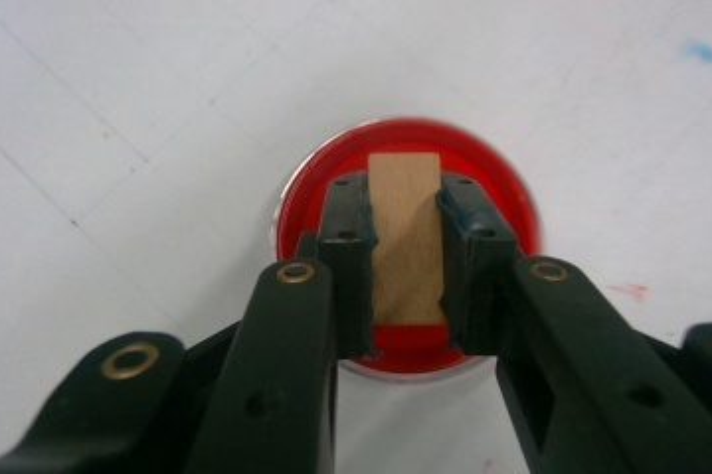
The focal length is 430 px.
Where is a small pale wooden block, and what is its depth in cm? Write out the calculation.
Position in the image: (404, 172)
Edges: (403, 155), (408, 325)
Apparent size = √((408 - 403)² + (325 - 155)²) = 170 px
Real size ≈ 3.9 cm
Depth = focal length × real size / apparent size = 430 × 3.9 / 170 = 9.9 cm
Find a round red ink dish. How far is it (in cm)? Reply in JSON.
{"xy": [416, 356], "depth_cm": 11.7}
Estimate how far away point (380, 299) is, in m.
0.099
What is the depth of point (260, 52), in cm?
15.4
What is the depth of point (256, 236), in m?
0.138
